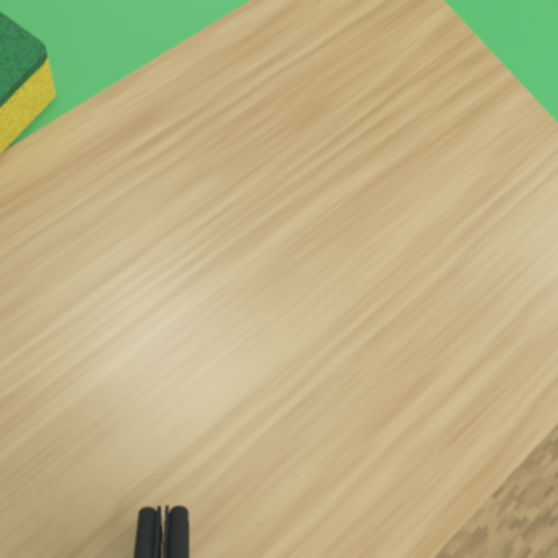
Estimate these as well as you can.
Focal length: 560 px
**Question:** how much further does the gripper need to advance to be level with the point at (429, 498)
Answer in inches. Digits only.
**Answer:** 1.6

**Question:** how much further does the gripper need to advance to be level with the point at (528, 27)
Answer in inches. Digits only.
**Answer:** 6.3

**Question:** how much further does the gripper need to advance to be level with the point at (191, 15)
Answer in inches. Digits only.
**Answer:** 5.6

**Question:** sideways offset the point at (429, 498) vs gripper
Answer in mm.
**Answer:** right by 90

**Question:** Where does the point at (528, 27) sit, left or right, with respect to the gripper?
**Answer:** right

